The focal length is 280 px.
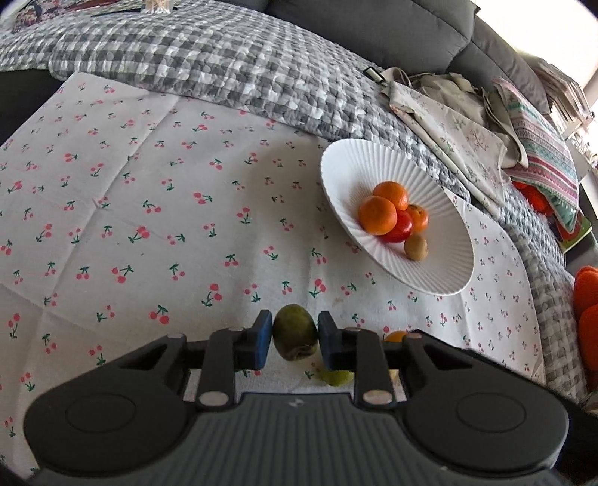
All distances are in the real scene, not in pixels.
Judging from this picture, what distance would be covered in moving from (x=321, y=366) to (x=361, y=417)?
0.486 feet

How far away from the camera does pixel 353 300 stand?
24.0 centimetres

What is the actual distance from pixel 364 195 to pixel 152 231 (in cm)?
23.0

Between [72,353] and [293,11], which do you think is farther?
[293,11]

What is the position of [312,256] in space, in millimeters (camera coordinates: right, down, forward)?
(15, 5, 245)

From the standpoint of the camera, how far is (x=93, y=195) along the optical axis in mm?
193

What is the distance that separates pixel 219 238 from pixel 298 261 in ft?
0.226

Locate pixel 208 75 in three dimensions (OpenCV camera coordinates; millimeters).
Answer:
(-112, -226, 296)

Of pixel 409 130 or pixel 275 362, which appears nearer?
pixel 275 362

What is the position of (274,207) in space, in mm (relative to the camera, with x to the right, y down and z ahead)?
(-19, -41, 259)

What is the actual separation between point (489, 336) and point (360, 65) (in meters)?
0.643

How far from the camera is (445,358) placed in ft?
0.262

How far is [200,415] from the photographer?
54 millimetres

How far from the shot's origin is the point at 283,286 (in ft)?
0.721

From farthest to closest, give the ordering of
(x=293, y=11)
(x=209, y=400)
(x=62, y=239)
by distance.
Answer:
(x=293, y=11) → (x=62, y=239) → (x=209, y=400)

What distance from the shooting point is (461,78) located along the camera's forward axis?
0.583 meters

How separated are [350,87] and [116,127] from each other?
0.341 metres

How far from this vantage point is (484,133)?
47.8 cm

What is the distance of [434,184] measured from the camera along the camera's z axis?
34.6 centimetres

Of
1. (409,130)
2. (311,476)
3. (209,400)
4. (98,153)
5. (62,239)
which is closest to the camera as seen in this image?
(311,476)

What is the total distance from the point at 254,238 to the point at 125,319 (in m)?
0.123

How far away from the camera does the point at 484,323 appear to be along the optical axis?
0.965 feet

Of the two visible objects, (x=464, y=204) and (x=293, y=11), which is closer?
(x=464, y=204)
